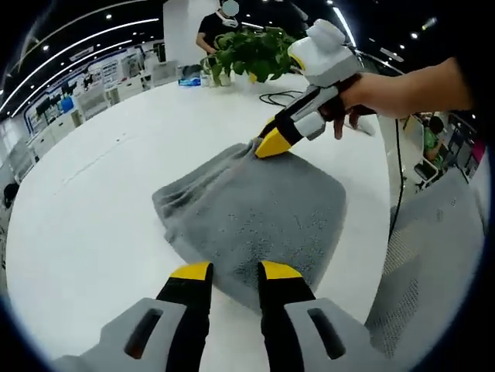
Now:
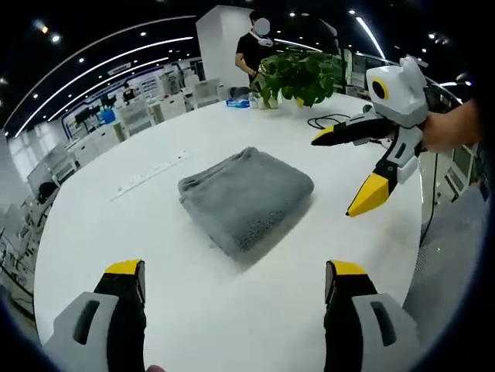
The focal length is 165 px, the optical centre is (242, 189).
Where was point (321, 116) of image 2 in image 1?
[276, 92]
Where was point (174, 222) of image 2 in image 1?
[104, 210]
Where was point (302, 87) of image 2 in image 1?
[254, 62]
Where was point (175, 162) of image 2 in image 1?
[114, 145]
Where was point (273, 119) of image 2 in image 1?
[224, 96]
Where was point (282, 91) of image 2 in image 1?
[233, 67]
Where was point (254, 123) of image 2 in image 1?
[201, 100]
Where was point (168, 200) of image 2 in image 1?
[102, 186]
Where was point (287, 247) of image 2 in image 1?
hidden
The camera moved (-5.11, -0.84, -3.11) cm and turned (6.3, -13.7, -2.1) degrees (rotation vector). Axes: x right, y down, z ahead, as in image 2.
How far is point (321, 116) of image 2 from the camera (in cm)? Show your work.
In image 1: (276, 92)
Lens distortion: too large to triangulate
Estimated depth ≈ 62.2 cm
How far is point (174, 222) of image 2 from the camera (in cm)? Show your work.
In image 1: (104, 210)
Lens distortion: too large to triangulate
Estimated depth ≈ 26.7 cm
